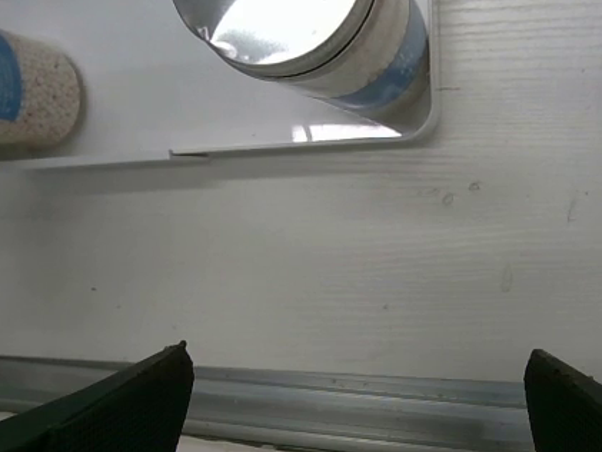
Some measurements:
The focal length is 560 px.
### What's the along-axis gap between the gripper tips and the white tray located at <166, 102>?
19.9 centimetres

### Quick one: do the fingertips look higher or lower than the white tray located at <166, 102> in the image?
lower

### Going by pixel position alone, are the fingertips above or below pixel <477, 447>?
above

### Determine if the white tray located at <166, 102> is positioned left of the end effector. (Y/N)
Y

